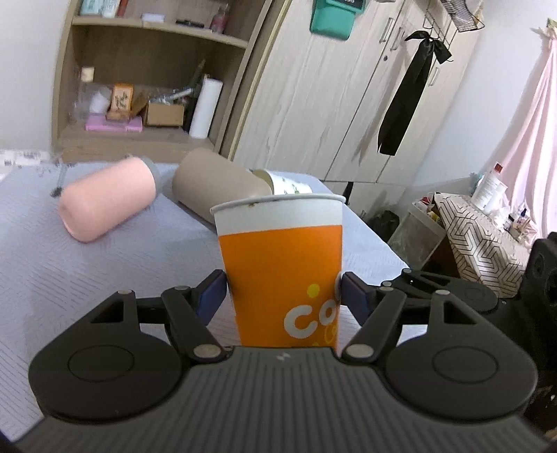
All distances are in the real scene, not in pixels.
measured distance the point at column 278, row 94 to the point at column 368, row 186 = 69.6 cm
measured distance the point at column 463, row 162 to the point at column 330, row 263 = 142.9 cm
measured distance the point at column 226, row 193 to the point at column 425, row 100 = 115.0 cm
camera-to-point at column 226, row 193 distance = 27.5 cm
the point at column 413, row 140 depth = 114.6 cm
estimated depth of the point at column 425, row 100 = 99.6 cm
